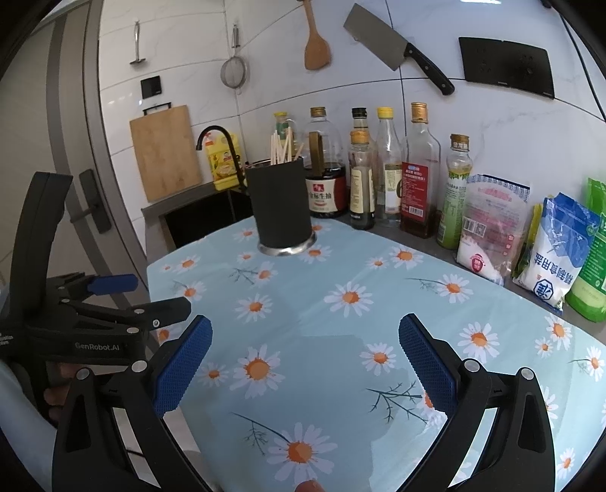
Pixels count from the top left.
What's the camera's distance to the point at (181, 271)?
It's about 16.8 inches away.
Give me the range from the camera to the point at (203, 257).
18.1 inches or so.
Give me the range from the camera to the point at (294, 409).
That's 7.4 inches.
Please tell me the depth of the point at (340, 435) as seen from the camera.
I'd say 6.3 inches.
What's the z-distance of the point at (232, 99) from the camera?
33.8 inches from the camera.
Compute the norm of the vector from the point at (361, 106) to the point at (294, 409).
I'd say 22.5 inches.
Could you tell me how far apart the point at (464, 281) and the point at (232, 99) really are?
Straight line: 42.7 inches.
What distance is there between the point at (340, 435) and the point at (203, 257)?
roughly 16.3 inches
